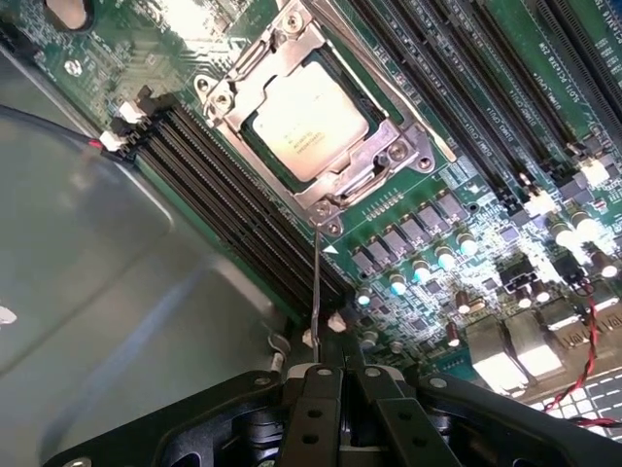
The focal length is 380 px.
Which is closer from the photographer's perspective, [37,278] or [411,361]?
[37,278]

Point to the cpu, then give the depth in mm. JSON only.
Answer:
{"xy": [305, 123], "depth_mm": 172}

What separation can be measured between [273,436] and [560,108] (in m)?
0.163

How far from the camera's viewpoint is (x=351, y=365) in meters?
0.120

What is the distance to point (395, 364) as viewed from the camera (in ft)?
0.780

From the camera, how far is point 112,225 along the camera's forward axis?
18.1cm

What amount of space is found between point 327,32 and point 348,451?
5.94 inches

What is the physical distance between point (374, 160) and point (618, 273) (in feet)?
0.410

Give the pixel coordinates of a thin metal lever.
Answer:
[316, 291]

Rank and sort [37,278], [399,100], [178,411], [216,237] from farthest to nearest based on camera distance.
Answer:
[216,237] > [399,100] > [37,278] > [178,411]

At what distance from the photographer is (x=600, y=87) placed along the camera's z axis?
143 mm

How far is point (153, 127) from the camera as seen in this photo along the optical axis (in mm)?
191

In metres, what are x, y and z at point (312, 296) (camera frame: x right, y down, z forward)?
(0.001, 0.034, 0.222)

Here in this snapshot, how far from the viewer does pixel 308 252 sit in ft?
0.692

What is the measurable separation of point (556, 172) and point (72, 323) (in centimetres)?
19.9

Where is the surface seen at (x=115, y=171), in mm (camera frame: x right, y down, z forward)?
(-103, -35, 201)

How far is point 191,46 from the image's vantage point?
175 mm

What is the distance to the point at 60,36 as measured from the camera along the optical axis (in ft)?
0.609

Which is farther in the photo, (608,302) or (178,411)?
(608,302)
